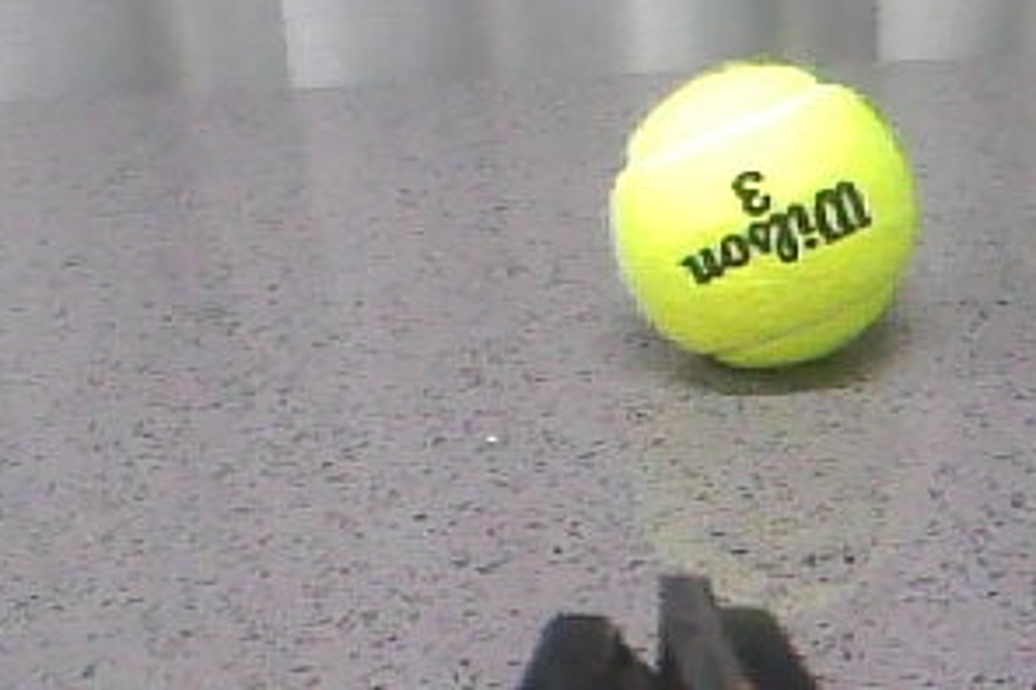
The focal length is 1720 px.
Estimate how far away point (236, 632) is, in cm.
30.2
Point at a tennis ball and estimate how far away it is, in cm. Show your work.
Location: (761, 218)
Opposite edges: (610, 217), (918, 217)
Apparent size = 918 - 610 = 308 px
True size ≈ 6.7 cm
Depth = focal length · true size / apparent size = 1720 · 6.7 / 308 = 37.4 cm
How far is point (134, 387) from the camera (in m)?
0.41
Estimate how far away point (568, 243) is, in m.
0.48
